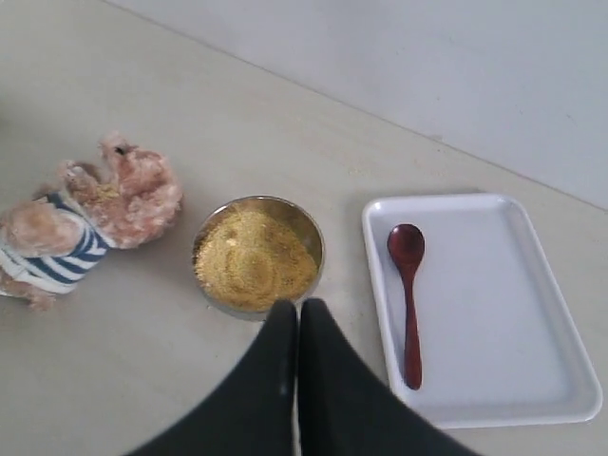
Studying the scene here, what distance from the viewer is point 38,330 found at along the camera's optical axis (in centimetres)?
49.8

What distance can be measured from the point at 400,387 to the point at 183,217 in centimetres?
31.7

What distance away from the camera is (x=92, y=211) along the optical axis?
0.48 m

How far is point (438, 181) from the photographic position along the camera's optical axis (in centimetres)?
60.7

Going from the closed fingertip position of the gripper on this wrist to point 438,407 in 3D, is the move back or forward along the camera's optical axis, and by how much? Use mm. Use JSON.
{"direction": "forward", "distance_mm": 322}

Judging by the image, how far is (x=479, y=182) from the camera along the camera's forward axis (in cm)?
60.4

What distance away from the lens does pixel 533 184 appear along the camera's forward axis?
60.0 cm

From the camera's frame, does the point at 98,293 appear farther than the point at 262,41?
No

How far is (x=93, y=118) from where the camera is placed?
2.271 feet

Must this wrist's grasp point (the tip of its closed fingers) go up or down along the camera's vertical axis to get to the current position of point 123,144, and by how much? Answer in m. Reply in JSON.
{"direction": "up", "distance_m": 0.099}

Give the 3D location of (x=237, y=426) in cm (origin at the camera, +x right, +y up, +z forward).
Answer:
(-0.9, -3.0, 6.6)

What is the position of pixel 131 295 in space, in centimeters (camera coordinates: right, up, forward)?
(-18.8, -9.7, 51.9)

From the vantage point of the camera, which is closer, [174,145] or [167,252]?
[167,252]

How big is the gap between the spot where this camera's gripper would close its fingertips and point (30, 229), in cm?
36.7

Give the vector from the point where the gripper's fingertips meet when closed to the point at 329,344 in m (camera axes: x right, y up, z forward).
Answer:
(0.006, 0.005, -0.028)

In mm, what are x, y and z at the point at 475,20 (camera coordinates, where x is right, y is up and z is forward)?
(183, 197, 497)

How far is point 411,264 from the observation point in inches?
20.61

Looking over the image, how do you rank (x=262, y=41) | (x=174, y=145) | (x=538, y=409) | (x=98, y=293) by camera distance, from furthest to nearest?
(x=262, y=41)
(x=174, y=145)
(x=98, y=293)
(x=538, y=409)

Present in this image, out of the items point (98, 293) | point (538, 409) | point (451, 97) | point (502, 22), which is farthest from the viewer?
point (451, 97)

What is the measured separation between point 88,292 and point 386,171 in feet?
1.27

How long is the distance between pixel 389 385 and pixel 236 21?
554mm

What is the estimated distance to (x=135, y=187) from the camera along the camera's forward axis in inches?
18.84

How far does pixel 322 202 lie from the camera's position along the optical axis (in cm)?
59.0

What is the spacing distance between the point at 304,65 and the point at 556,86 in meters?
0.34

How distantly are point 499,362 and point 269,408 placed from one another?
46.1cm

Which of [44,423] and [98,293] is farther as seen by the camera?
[98,293]

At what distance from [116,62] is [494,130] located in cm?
59.1
